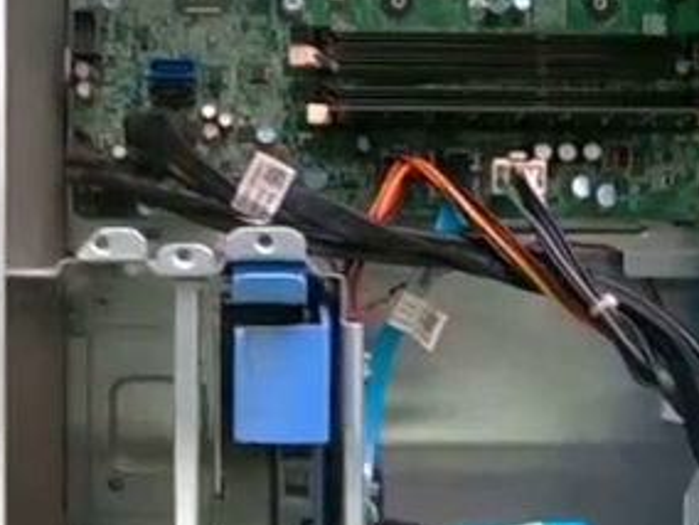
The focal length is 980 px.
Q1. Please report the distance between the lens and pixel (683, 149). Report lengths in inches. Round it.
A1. Looks like 14 inches.

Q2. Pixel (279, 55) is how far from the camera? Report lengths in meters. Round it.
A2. Roughly 0.36 meters.

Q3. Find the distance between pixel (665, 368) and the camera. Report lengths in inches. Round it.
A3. 12 inches.

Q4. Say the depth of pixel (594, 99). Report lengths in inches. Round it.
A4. 14 inches, roughly.

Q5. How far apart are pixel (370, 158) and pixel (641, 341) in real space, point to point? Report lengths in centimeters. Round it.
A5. 12 centimeters or so.

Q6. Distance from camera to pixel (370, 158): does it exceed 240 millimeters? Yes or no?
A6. yes

